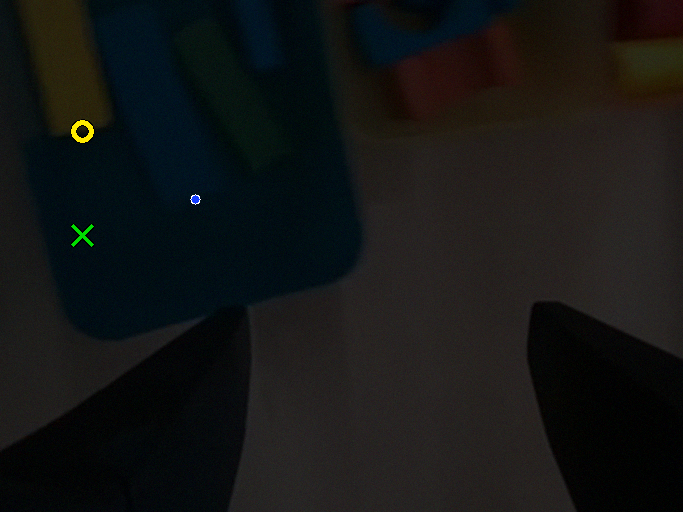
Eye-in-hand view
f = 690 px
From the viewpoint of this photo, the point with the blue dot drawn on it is 33.7 centimeters away.
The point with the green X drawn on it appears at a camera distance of 32.2 centimeters.
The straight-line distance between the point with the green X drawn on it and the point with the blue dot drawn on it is 5.5 centimeters.
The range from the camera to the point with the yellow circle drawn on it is 30.8 centimeters.
